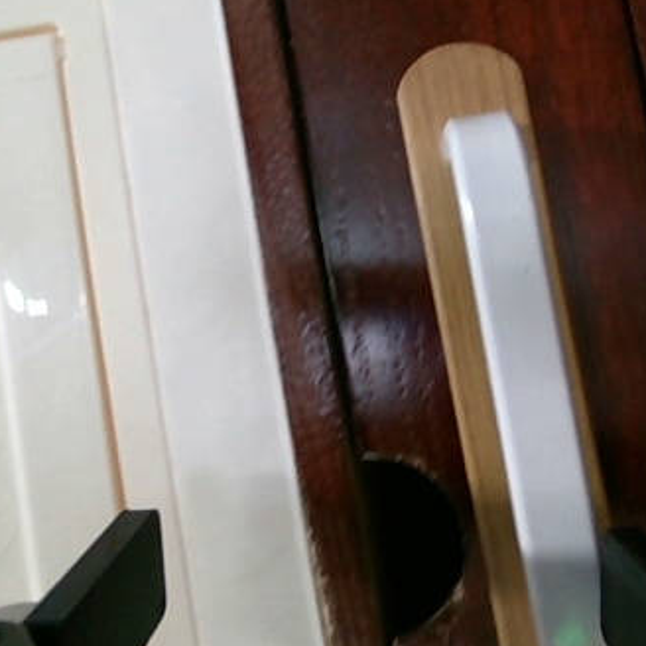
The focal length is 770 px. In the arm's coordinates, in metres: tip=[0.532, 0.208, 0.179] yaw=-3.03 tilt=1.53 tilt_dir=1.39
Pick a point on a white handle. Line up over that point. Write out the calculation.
White handle: at (516, 385)
Where the gripper would land: (501, 461)
Gap right in the image ≈ -0.018 m
Gap up in the image ≈ 0.022 m
Image right, in the arm's axes = (cos(yaw), sin(yaw)) = (cos(-3.03), sin(-3.03)) = (-0.994, -0.111)
Image up, in the arm's axes = (-sin(yaw), cos(yaw)) = (0.111, -0.994)
Move = gap right × image right + gap up × image up = -0.018 × (-0.994, -0.111) + 0.022 × (0.111, -0.994) = (0.020, -0.020) m
Target = tip + move = (0.532, 0.208) + (0.020, -0.020) = (0.552, 0.188) m
Length of the move = √(0.020² + (-0.020)²) = 0.028 m
Lined up before the move (within 0.02 m)? 0.028 ≥ 0.02, so no
